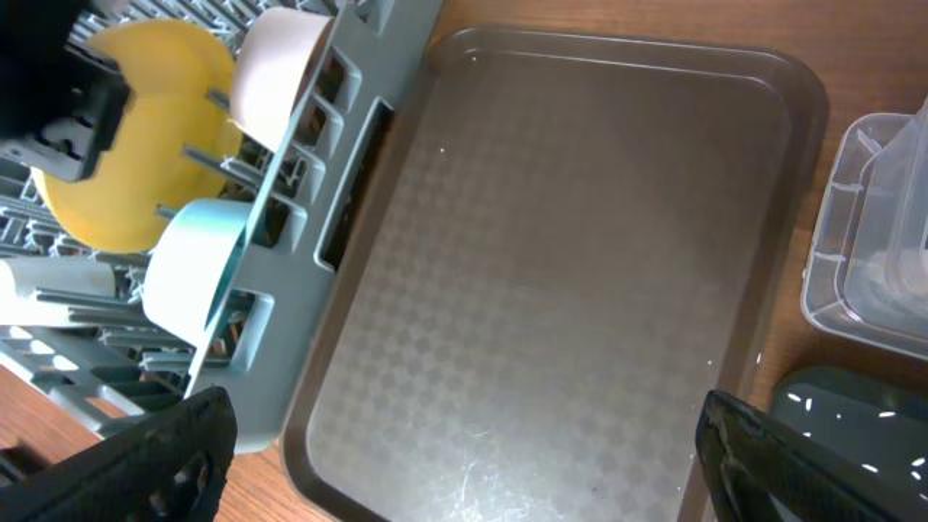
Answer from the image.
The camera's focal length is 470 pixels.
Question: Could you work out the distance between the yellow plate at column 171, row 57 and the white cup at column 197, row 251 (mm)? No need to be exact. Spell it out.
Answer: One hundred fifty-seven millimetres

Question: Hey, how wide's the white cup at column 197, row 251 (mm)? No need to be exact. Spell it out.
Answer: Fifty-three millimetres

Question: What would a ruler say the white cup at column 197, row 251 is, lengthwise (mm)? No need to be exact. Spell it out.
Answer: Ninety-eight millimetres

